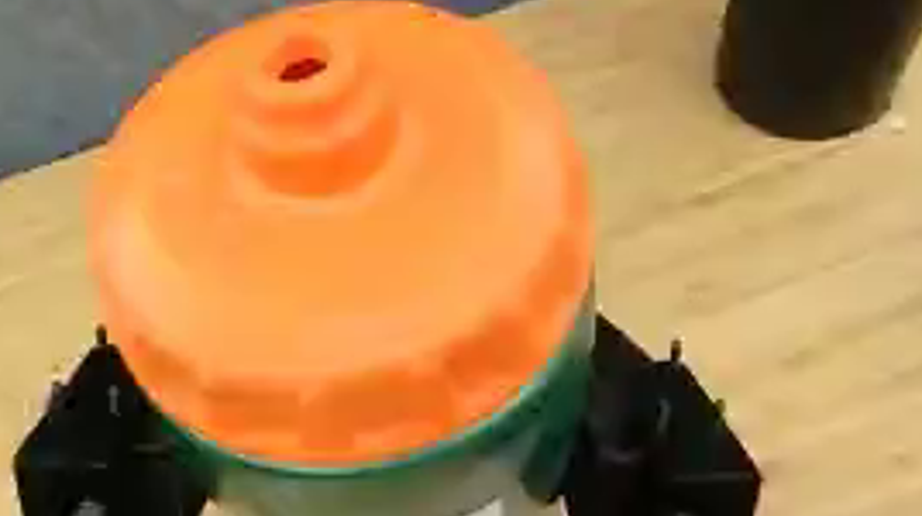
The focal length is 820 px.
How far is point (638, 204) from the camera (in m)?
0.345
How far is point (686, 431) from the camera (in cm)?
13.2
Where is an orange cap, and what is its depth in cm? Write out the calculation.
Pixel: (342, 204)
Edges: (102, 290), (587, 176)
Apparent span = √((587 − 102)² + (290 − 176)²) = 498 px
Real span ≈ 6.2 cm
Depth = focal length × real span / apparent span = 820 × 6.2 / 498 = 10.2 cm
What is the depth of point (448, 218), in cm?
9.3
